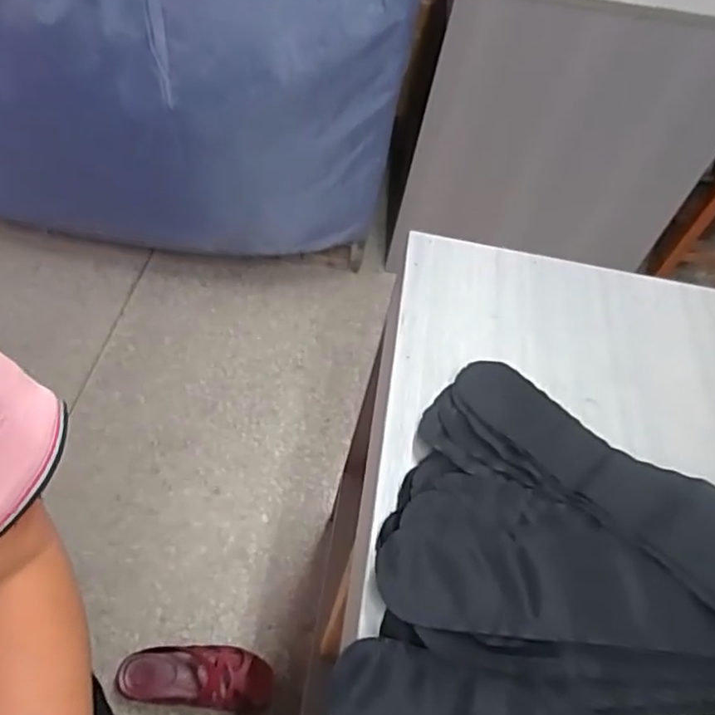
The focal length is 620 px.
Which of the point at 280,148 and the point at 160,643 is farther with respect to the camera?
the point at 280,148

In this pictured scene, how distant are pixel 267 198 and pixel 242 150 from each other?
4.93 inches

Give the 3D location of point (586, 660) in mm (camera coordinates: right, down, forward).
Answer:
(140, 188, 414)

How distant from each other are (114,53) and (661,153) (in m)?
1.13

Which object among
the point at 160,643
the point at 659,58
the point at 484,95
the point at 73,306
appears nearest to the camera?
the point at 160,643

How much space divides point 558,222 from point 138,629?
125.2 centimetres

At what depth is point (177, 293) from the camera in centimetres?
146.1

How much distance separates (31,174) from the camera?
4.503 feet

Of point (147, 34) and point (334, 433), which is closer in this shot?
point (147, 34)

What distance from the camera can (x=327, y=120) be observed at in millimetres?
1208

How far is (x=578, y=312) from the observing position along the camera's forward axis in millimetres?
631

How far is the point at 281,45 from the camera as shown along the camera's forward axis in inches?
42.64

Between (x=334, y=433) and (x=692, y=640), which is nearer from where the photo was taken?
(x=692, y=640)

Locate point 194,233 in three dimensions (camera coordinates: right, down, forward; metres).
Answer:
(-0.386, -0.292, 1.411)

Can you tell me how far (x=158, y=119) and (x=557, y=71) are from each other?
79.9 centimetres

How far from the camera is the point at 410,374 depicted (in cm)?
55.6

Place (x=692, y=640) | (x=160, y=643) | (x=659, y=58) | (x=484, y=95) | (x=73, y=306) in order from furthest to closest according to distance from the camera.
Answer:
(x=73, y=306) > (x=484, y=95) > (x=659, y=58) > (x=160, y=643) > (x=692, y=640)

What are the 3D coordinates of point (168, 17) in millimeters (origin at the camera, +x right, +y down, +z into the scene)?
(-339, -607, 1046)

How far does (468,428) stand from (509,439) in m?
0.03

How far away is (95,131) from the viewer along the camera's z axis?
1263 millimetres

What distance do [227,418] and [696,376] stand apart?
2.989ft

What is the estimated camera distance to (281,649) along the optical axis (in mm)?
1080

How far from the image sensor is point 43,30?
42.84 inches
